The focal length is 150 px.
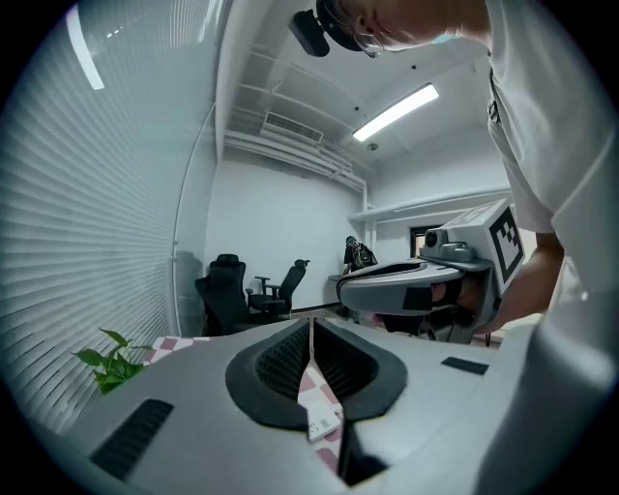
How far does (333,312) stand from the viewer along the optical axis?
2.869 m

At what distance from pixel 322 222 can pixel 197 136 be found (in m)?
2.425

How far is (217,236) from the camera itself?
1937mm

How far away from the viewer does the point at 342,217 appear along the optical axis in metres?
3.170

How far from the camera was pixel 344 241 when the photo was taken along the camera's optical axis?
318.6 centimetres

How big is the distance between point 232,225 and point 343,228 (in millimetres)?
2246

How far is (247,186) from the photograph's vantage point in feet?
7.092

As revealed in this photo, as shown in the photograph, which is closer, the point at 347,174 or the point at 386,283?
the point at 386,283

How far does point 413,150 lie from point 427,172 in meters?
0.613

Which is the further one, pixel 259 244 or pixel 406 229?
pixel 406 229

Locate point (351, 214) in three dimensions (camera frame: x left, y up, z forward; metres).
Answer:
(-1.017, 0.764, 3.309)

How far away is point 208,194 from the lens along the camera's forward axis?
1.595m

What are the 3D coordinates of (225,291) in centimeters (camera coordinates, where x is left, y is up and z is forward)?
(80.8, -44.3, 127.8)

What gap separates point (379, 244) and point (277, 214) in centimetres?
224.6

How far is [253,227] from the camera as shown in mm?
2235

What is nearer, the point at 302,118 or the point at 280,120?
the point at 280,120

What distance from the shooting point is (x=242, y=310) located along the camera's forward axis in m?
1.323

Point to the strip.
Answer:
(321, 422)
